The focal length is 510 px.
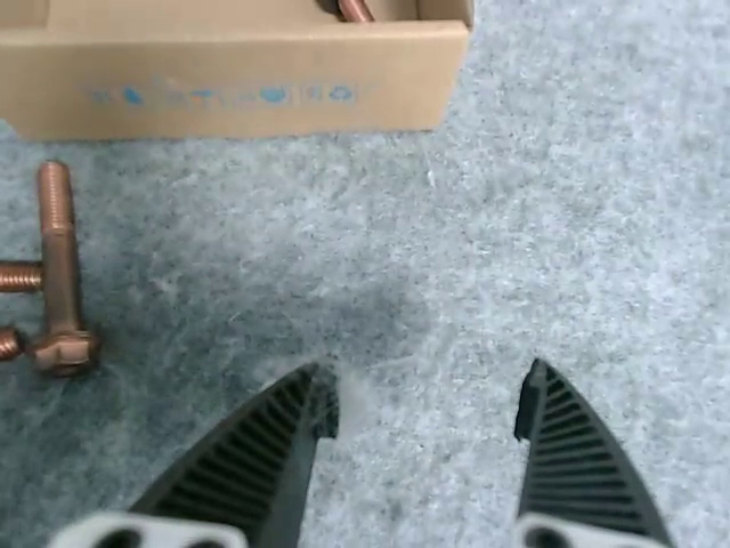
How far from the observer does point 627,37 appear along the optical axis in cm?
22.3

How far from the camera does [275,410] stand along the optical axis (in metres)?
0.104

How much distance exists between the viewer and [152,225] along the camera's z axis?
0.181m

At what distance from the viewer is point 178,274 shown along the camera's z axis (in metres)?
0.176

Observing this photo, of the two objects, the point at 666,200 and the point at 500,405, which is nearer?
the point at 500,405

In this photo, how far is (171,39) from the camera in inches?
5.69

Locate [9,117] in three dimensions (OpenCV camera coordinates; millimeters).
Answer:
(-123, -52, 170)

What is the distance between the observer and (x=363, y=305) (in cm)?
17.7

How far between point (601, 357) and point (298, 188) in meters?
0.123

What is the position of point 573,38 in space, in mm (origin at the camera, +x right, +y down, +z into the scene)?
(83, -101, 221)

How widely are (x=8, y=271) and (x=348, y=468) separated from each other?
0.415 ft

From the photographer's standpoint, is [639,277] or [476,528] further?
[639,277]

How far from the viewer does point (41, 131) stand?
180 mm

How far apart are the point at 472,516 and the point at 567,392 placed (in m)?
0.072

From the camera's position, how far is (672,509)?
0.165m

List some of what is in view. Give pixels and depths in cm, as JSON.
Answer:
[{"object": "cardboard box", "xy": [228, 87], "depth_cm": 16.5}, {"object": "bolt", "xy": [59, 267], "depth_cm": 16.6}]

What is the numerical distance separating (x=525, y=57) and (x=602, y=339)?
0.393 feet
